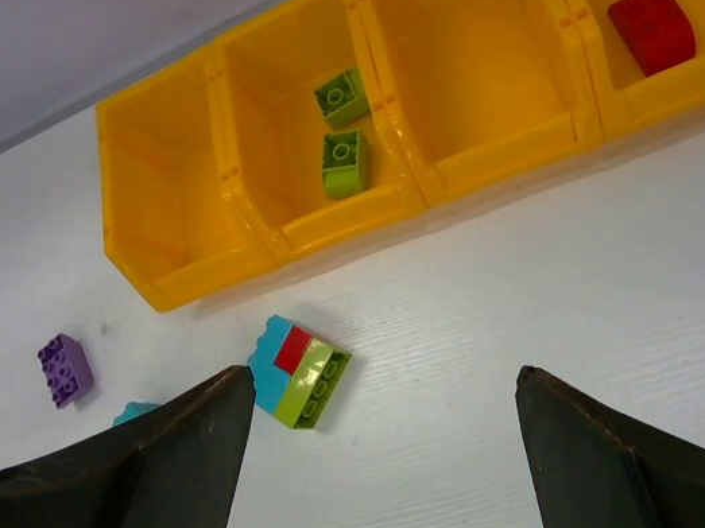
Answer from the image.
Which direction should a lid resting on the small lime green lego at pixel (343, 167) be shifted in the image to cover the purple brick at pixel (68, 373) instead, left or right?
left
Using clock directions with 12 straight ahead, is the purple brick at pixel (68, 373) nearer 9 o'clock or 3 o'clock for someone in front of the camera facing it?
3 o'clock
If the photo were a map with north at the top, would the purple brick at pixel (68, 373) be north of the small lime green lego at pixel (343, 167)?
no
